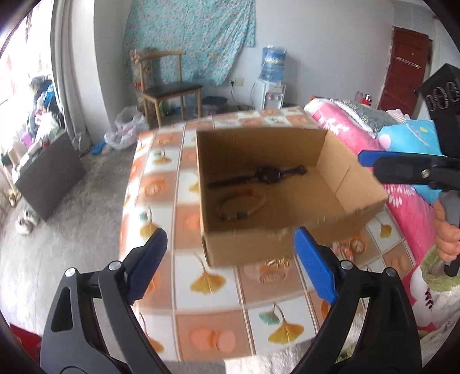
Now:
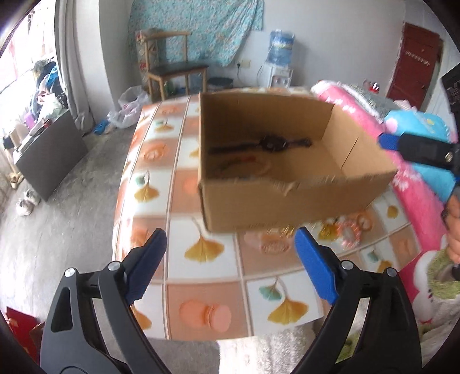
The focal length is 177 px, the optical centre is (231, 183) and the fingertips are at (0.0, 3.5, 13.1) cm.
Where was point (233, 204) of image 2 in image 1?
[233, 249]
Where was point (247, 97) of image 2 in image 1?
[244, 131]
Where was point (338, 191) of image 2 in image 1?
[330, 227]
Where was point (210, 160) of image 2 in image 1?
[210, 195]
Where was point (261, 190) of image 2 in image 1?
[258, 238]
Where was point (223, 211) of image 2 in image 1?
[224, 253]
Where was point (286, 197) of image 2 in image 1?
[281, 241]
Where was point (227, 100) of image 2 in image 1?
[223, 136]
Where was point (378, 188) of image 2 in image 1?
[370, 215]
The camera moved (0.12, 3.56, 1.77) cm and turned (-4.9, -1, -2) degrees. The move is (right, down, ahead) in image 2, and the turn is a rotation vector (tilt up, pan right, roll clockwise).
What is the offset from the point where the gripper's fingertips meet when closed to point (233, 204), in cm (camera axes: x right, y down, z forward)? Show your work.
In image 1: (233, 249)
Lens distortion: too large to triangulate
Estimated depth: about 17.8 cm
Right of the camera = (x - centre x) * depth / focal length = (233 - 231) * 17.8 / 177 = 0.2 cm
Down from the camera = (y - centre y) * depth / focal length = (204 - 183) * 17.8 / 177 = 2.1 cm
Offset = (right, down, depth) - fingertips = (0.2, 2.1, 17.8) - (0.0, 3.5, 13.1) = (0.2, -1.4, 4.7) cm
Between the fingers? no
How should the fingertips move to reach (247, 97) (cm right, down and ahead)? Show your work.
In image 1: (244, 131)
Lens distortion: too large to triangulate
Estimated depth: about 30.8 cm
Right of the camera: about 3.1 cm
Down from the camera: about -16.4 cm
Offset = (right, down, depth) - fingertips = (3.1, -16.4, 30.8) - (0.0, 3.5, 13.1) = (3.1, -19.9, 17.7) cm
Between the fingers? no
